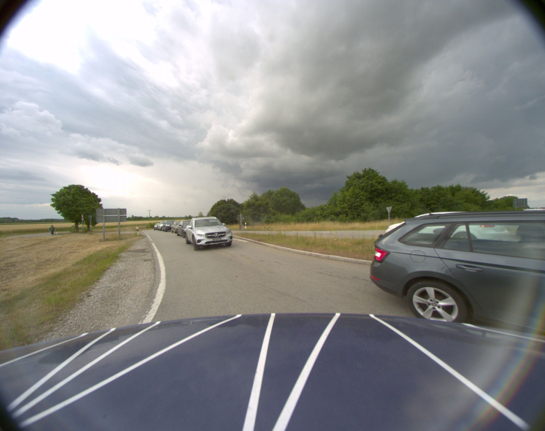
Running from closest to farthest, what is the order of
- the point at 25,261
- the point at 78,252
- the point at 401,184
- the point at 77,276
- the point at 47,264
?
the point at 77,276 → the point at 47,264 → the point at 25,261 → the point at 78,252 → the point at 401,184

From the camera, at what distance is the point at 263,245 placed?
10138mm

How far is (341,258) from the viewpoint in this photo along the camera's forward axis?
6.20m

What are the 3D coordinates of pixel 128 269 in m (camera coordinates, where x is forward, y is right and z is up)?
(6.98, -5.31, -1.89)

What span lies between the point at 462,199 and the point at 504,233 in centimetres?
4337

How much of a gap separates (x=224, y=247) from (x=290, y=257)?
4713mm

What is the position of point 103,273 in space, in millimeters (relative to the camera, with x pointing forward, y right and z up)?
(6223, -5529, -1798)

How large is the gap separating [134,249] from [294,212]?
100.0 ft

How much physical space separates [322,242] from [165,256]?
7576 millimetres

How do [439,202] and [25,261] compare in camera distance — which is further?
[439,202]

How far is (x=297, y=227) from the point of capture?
24.7 meters

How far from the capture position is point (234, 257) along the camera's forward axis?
7988mm

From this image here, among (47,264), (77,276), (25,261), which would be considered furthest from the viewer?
(25,261)

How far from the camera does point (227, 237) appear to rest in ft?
31.4

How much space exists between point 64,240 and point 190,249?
65.7 ft

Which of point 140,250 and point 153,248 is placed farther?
point 153,248

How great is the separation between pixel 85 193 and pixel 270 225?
3409 cm

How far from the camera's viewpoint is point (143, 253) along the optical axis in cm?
1072

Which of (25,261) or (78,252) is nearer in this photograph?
(25,261)

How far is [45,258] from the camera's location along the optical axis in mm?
10172

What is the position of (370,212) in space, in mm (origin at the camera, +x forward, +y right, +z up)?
(30401, 15400, 761)

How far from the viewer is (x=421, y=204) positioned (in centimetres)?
3431

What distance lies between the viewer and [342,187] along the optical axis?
38.0m
